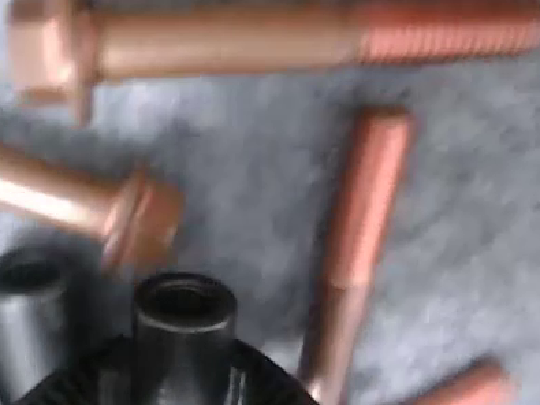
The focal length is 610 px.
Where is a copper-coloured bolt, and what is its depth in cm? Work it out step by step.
Pixel: (70, 48)
Edge pixels: (10, 51), (438, 60)
Size in pixels = √((438 - 10)² + (60 - 51)²) = 428 px
Actual size ≈ 6.1 cm
Depth = focal length × actual size / size in pixels = 610 × 6.1 / 428 = 8.7 cm
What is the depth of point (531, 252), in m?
0.118
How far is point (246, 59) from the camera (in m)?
0.086
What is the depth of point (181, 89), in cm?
10.0
